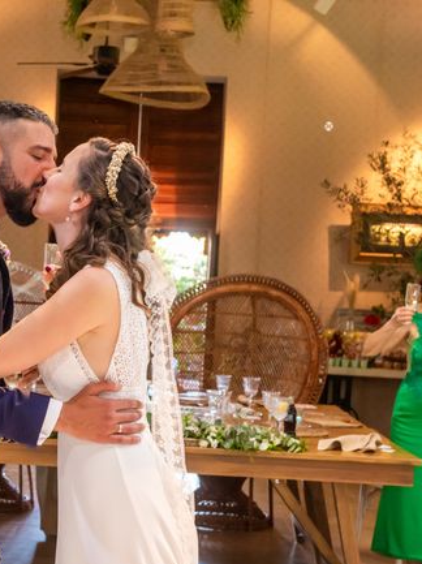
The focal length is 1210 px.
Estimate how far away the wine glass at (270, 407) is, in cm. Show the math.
Edge pixels: (272, 391), (276, 425)
Actual span: about 13.5 cm
Span in pixels = sqrt((276 - 272)^2 + (425 - 391)^2) = 34 px
Distance from the camera = focal length * actual span / span in pixels = 1210 * 13.5 / 34 = 480.4 cm
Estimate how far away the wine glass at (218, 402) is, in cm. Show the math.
Edge pixels: (216, 389), (219, 419)
Actual span: about 12.3 cm
Span in pixels = sqrt((219 - 216)^2 + (419 - 389)^2) = 30 px
Distance from the camera = focal length * actual span / span in pixels = 1210 * 12.3 / 30 = 496.1 cm
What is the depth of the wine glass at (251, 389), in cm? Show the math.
Edge pixels: (252, 376), (250, 406)
Actual span: about 12.4 cm
Span in pixels = sqrt((252 - 250)^2 + (406 - 376)^2) = 30 px
Distance from the camera = focal length * actual span / span in pixels = 1210 * 12.4 / 30 = 500.1 cm
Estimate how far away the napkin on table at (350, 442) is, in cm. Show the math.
Edge pixels: (317, 445), (382, 442)
Actual span: about 25.4 cm
Span in pixels = sqrt((382 - 317)^2 + (445 - 442)^2) = 65 px
Distance from the camera = focal length * actual span / span in pixels = 1210 * 25.4 / 65 = 472.8 cm
